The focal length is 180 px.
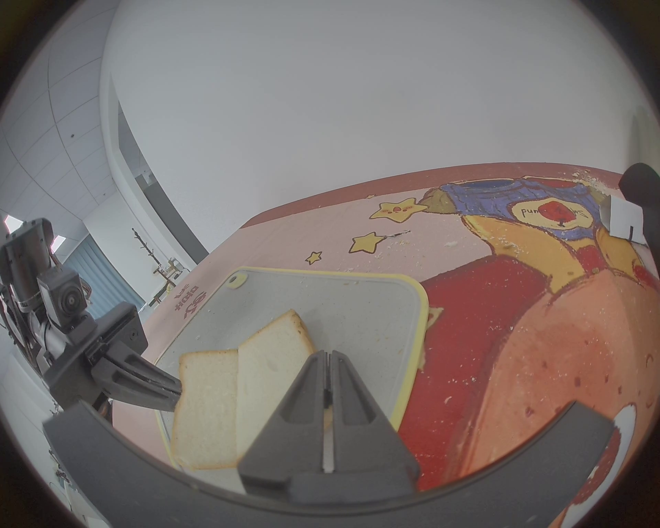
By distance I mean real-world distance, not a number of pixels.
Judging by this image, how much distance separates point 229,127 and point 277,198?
262 mm

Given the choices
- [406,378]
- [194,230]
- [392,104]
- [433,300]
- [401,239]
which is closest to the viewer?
[406,378]

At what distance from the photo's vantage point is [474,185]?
0.178 meters

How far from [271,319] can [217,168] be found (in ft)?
2.138

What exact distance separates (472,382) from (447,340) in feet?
0.082

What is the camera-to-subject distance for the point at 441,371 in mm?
68

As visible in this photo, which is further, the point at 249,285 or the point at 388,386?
the point at 249,285

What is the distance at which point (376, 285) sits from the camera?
4.93 inches

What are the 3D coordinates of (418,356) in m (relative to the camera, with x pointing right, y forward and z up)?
(0.044, 0.077, -0.046)

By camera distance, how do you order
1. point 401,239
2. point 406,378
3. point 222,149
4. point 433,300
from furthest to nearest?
point 222,149, point 401,239, point 433,300, point 406,378

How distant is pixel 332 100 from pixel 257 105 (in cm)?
20.2

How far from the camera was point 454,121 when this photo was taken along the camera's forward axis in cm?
19.9

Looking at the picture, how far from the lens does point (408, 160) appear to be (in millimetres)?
282

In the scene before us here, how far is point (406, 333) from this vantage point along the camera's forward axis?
8.9 cm

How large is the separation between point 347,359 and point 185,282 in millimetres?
457

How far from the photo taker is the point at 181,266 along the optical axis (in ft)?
7.641

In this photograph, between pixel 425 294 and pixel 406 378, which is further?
pixel 425 294

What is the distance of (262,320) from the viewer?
145 mm

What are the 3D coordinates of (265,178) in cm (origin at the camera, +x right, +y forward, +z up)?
(-18.4, 46.8, 24.5)

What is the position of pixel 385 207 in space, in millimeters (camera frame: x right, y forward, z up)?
(72, 220, 73)

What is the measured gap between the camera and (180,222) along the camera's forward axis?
6.255ft

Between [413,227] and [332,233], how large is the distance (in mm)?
98

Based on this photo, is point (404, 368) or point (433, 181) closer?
point (404, 368)
